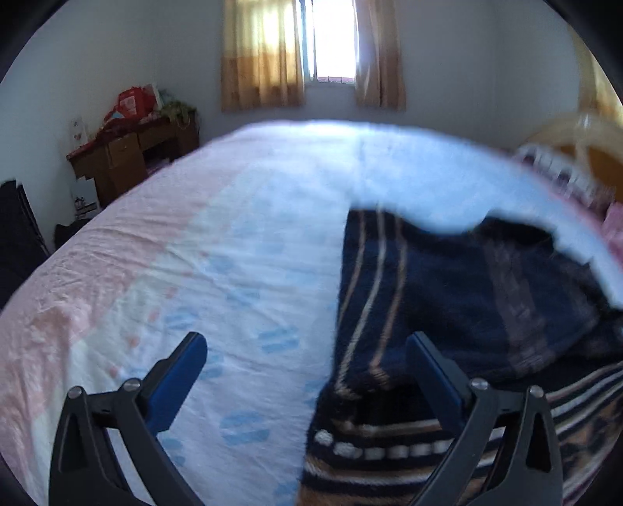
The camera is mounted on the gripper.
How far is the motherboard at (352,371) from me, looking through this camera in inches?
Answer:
I'd need a view that shows the motherboard, and this one doesn't.
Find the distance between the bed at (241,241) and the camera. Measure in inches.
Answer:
11.2in
